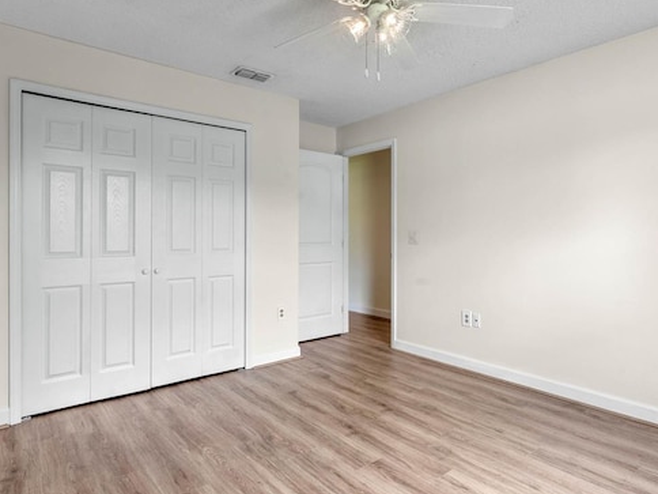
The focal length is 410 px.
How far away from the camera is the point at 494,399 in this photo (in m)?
2.95

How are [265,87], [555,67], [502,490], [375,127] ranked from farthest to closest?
[375,127] > [265,87] > [555,67] > [502,490]

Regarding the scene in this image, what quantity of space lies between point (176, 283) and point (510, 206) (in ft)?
9.18

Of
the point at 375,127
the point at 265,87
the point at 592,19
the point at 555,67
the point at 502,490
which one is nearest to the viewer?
the point at 502,490

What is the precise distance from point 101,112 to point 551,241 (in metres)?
3.46

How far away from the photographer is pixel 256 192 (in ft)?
12.4

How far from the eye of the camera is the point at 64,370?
2.92 meters

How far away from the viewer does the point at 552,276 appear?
3.01 meters

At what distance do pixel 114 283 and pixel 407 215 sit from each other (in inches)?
105

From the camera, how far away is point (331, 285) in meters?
4.82

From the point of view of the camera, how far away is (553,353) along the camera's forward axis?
301cm

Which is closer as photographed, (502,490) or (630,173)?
(502,490)

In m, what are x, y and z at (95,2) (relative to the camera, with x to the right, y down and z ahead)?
(-1.32, -1.40, 2.38)

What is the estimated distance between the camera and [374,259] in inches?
238

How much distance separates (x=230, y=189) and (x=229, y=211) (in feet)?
0.63

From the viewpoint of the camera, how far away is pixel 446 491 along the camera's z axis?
192 centimetres

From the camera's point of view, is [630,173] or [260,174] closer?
[630,173]

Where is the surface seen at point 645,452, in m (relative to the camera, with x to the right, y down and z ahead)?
(1.76, 1.14, 2.19)

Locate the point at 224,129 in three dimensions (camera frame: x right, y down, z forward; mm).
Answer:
(-901, -1027, 3603)

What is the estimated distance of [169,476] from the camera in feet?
6.95

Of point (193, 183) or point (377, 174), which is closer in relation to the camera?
point (193, 183)

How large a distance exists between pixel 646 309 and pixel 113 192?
3.76 meters

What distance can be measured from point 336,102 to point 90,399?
325cm
